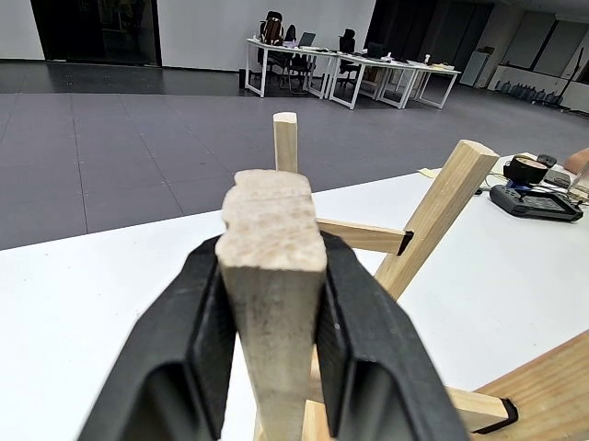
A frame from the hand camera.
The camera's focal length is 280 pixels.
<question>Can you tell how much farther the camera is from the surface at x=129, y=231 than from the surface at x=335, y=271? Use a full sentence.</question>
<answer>The difference in camera distance, the surface at x=129, y=231 minus the surface at x=335, y=271, is 0.37 m.</answer>
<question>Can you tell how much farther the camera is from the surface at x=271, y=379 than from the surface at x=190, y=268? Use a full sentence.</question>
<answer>The difference in camera distance, the surface at x=271, y=379 minus the surface at x=190, y=268, is 0.02 m.</answer>
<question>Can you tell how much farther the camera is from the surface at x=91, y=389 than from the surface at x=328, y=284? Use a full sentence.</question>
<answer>The difference in camera distance, the surface at x=91, y=389 minus the surface at x=328, y=284, is 0.19 m.</answer>
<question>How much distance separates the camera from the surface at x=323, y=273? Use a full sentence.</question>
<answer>Looking through the camera, the surface at x=323, y=273 is about 0.06 m away.</answer>
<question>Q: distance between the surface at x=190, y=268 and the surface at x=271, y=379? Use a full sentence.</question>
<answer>The surface at x=190, y=268 and the surface at x=271, y=379 sit about 0.05 m from each other.</answer>
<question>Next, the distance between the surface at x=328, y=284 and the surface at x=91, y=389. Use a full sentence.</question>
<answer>The surface at x=328, y=284 and the surface at x=91, y=389 are 0.31 m apart.</answer>
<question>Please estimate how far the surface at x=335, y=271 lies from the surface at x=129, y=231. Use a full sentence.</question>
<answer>The surface at x=335, y=271 and the surface at x=129, y=231 sit about 0.46 m from each other.</answer>
